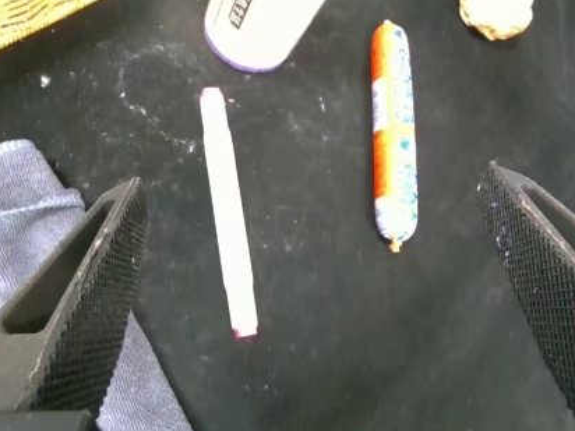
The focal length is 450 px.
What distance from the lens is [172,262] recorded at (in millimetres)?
257

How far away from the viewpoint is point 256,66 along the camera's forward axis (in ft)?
0.990

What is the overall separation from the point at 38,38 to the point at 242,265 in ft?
0.593

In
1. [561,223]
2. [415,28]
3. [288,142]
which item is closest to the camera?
[561,223]

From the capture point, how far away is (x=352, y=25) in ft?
1.152

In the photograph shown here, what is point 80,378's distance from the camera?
0.077 m

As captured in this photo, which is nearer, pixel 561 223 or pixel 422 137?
pixel 561 223

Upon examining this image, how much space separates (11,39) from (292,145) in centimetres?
17.9

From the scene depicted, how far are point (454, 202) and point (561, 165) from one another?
133 millimetres

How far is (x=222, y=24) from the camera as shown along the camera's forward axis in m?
0.279

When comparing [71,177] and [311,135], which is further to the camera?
[311,135]

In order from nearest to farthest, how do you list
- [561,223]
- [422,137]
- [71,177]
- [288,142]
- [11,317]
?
[11,317], [561,223], [71,177], [288,142], [422,137]

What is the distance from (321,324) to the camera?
0.280 m

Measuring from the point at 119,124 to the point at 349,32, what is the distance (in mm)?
192

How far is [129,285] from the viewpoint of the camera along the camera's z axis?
3.98 inches

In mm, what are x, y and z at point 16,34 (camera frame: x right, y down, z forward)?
(-155, -104, 249)

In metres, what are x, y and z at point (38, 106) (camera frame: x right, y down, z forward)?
(-0.142, -0.062, 0.250)

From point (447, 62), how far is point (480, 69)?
36 millimetres

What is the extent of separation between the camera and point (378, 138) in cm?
31.4

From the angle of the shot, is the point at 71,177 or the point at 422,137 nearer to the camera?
the point at 71,177

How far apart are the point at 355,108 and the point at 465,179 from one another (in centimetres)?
10.5

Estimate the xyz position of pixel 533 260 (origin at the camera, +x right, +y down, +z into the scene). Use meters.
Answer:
(0.054, 0.010, 0.101)

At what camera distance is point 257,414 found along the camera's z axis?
0.252m
